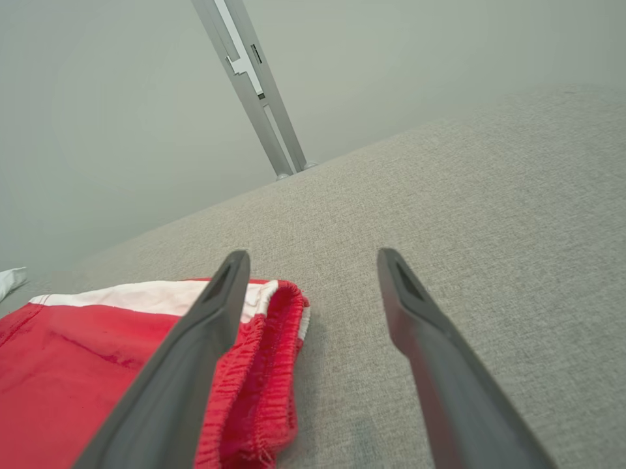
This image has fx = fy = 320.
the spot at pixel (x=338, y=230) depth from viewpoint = 27.7 centimetres
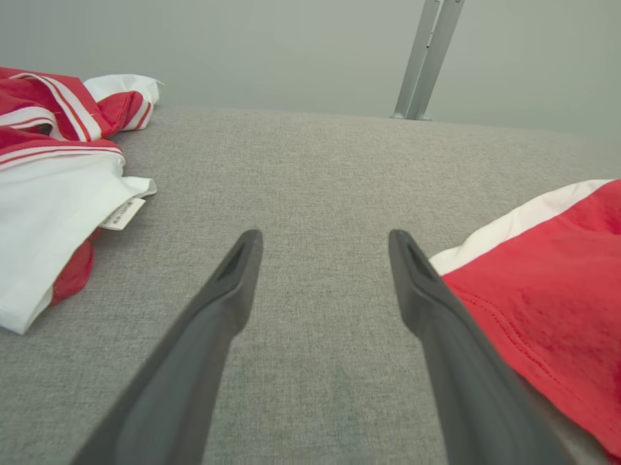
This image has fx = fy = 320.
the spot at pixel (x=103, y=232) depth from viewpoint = 19.9 centimetres
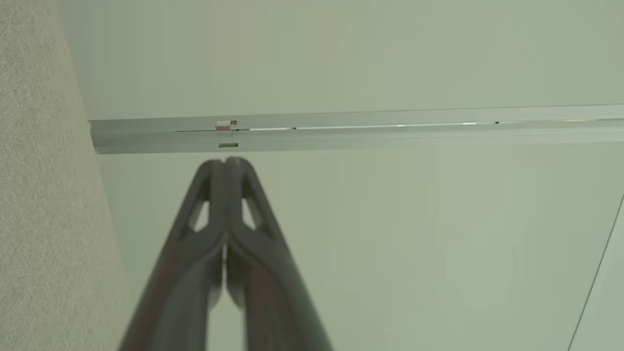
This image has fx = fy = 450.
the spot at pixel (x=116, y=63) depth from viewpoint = 67.3 centimetres
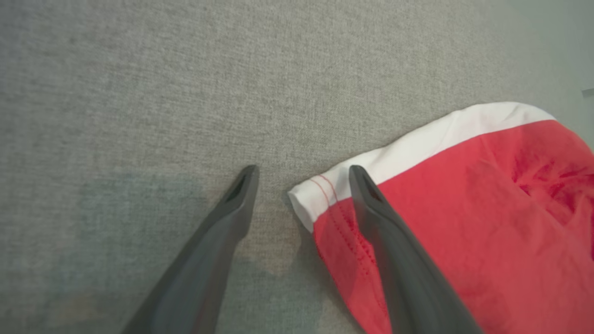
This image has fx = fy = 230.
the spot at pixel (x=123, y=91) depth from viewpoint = 8.3 centimetres
